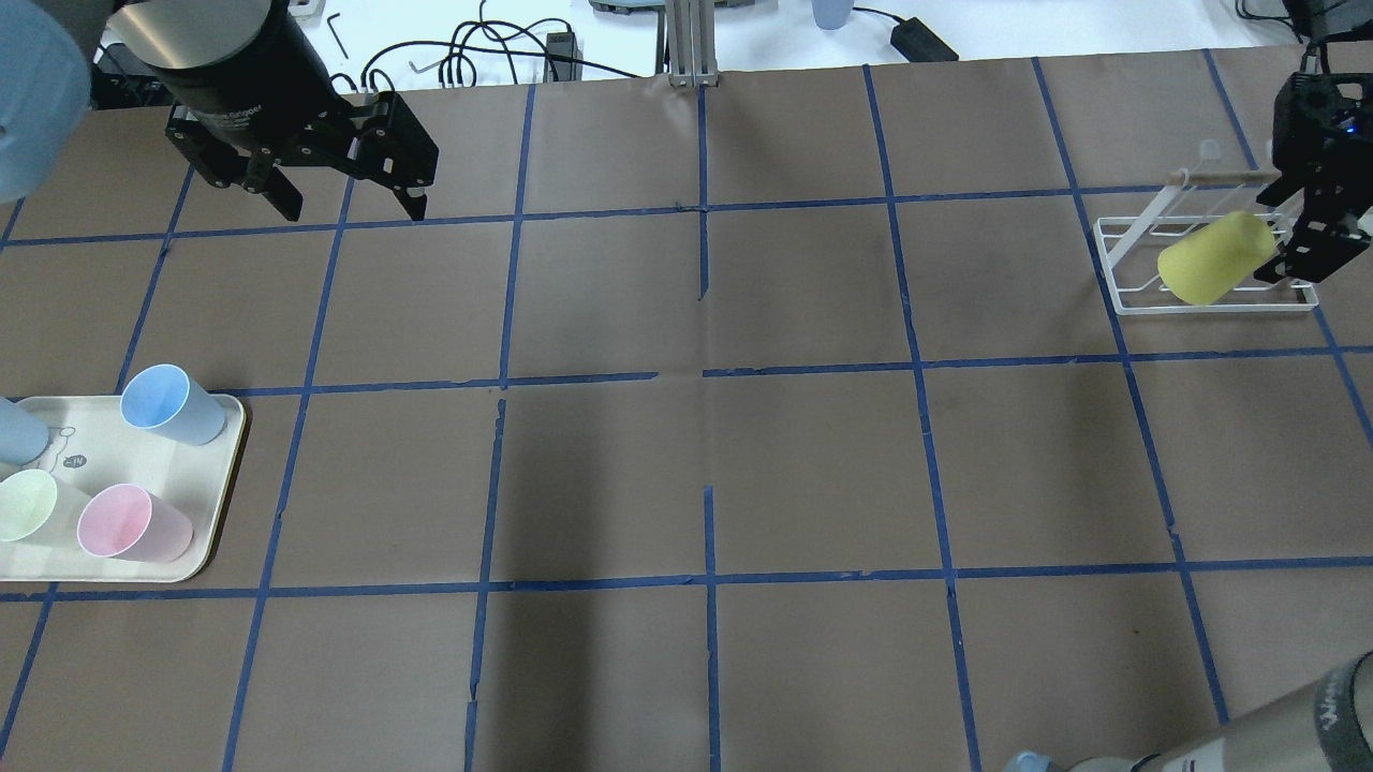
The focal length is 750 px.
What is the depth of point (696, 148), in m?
1.03
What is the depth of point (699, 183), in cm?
99.9
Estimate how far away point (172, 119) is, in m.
0.44
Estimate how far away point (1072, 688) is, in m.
0.72
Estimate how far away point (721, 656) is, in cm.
75.0
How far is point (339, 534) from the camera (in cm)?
82.9
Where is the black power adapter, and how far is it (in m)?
(910, 36), 1.162 m
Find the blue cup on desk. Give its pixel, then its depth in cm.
(828, 14), 118.3 cm
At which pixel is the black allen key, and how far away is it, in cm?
(329, 18), 129.3 cm
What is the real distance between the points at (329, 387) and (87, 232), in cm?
47.2
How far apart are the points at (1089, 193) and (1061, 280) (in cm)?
13.7
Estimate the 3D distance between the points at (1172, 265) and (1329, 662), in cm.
41.3
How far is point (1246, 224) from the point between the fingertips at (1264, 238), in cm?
3.1
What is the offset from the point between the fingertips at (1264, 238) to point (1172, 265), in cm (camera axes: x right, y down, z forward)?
-5.1, 1.7, 5.9
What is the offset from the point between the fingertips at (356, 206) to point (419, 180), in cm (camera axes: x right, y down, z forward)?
6.5, -0.4, -5.4
